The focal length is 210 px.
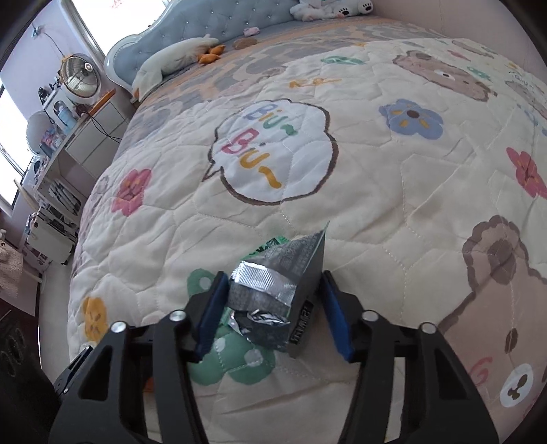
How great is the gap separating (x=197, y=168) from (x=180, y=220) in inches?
2.68

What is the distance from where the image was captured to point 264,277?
10.2 cm

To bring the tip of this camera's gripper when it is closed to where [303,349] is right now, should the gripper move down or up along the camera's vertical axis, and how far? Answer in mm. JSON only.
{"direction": "down", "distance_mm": 38}

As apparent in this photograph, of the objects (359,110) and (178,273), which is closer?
(178,273)

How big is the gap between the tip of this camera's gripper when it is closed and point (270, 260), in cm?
2.8

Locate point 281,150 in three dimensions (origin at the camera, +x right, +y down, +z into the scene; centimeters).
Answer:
(0.6, -7.1, 19.8)

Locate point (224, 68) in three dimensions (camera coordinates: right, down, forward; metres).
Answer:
(-0.183, -0.554, 0.592)

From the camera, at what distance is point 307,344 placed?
0.107m

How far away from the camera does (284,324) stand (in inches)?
3.60

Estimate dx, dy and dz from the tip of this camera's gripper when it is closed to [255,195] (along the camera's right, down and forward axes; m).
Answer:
(-0.017, -0.059, 0.049)

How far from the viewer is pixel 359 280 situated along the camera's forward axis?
118 mm

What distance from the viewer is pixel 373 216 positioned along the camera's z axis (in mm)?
137

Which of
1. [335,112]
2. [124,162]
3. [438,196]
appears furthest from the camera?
[124,162]

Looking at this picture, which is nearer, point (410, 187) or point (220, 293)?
point (220, 293)

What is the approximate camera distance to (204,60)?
0.800 m

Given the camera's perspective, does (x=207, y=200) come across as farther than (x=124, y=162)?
No

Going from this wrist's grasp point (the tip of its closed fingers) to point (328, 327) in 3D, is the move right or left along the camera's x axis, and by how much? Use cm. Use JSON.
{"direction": "right", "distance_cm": 3.0}

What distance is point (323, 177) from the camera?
16.7 cm

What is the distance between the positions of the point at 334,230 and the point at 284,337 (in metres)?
0.079

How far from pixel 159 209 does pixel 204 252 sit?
0.091 m

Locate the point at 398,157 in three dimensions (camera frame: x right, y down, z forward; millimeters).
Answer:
(109, -57, 156)

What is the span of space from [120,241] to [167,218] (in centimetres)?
7.6

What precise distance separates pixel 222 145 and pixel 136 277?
0.175 m

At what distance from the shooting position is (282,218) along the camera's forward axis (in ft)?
0.523

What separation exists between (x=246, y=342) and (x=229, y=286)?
4.4cm

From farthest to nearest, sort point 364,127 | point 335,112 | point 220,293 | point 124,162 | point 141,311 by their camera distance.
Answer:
1. point 124,162
2. point 335,112
3. point 364,127
4. point 141,311
5. point 220,293

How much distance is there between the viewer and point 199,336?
0.068 meters
